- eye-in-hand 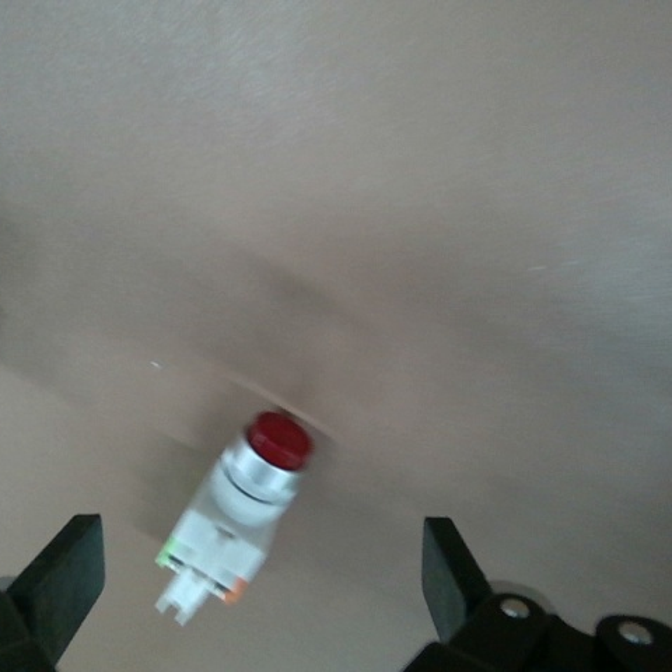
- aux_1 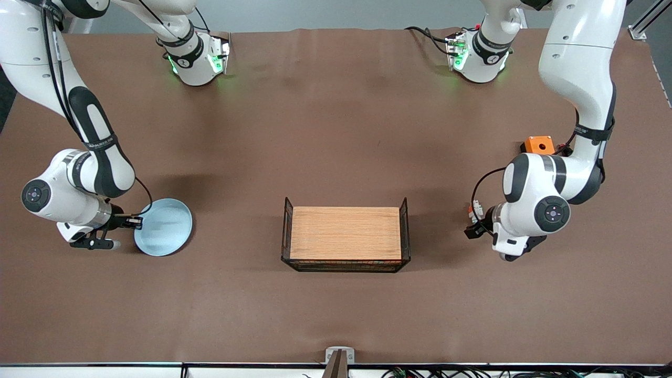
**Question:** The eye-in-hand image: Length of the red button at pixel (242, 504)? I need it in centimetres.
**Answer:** approx. 8.6 cm

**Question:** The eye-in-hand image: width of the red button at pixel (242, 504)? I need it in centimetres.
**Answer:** approx. 3.2 cm

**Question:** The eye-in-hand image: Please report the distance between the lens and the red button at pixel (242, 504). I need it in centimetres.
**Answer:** approx. 18.7 cm

